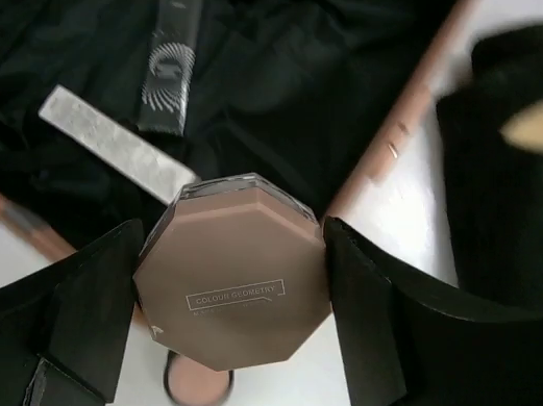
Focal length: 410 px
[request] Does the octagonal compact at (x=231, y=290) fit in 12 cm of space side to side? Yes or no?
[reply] Yes
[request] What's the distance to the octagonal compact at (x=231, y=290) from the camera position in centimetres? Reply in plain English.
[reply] 13.0 cm or so.
